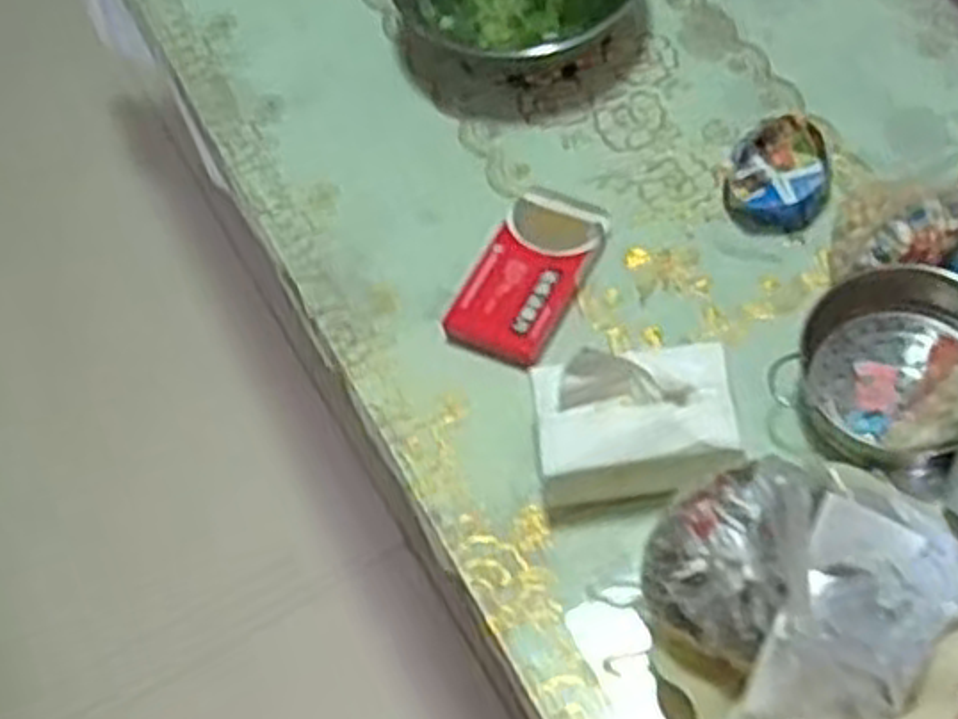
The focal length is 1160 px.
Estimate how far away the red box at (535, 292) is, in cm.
99.8
